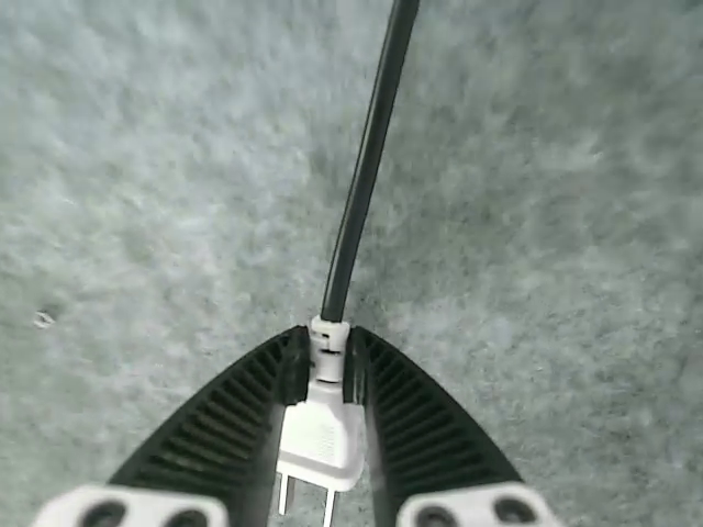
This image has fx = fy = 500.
Input: What is the distance between the camera and the white two-prong plug @ (321,434)?
(a) 13.2 centimetres
(b) 32.1 centimetres
(c) 20.6 centimetres
(d) 8.4 centimetres
Output: (a)
Input: Which one's further back, point (365,33) or point (322,508)?
(a) point (365,33)
(b) point (322,508)
Output: (b)
Input: Does point (499,507) fall at a range of less than 19 centimetres from the camera?
(a) No
(b) Yes
Output: (b)
